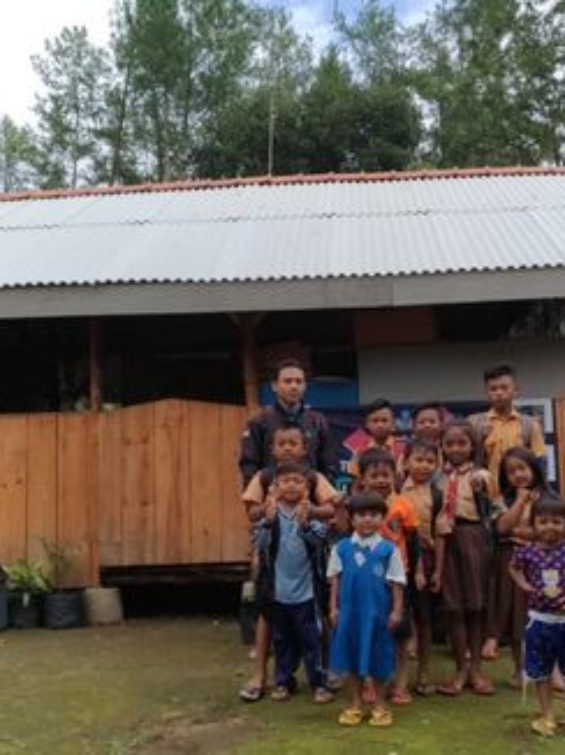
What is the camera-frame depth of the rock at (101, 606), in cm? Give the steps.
Edges: (84, 606), (123, 606)
Physical span across the line of sight ≈ 27.7 cm
Span in pixels = 123 − 84 = 39 px
Focal length ≈ 1000 px
Distance from the camera = focal length × physical span / span in pixels = 1000 × 27.7 / 39 = 710.3 cm
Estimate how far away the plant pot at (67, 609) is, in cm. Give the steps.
Edges: (43, 609), (85, 609)
Physical span across the line of sight ≈ 30.2 cm
Span in pixels = 85 − 43 = 42 px
Distance from the camera = focal length × physical span / span in pixels = 1000 × 30.2 / 42 = 719.0 cm
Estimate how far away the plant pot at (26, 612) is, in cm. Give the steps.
Edges: (25, 592), (25, 629)
Physical span across the line of sight ≈ 26.5 cm
Span in pixels = 629 − 592 = 37 px
Distance from the camera = focal length × physical span / span in pixels = 1000 × 26.5 / 37 = 716.2 cm
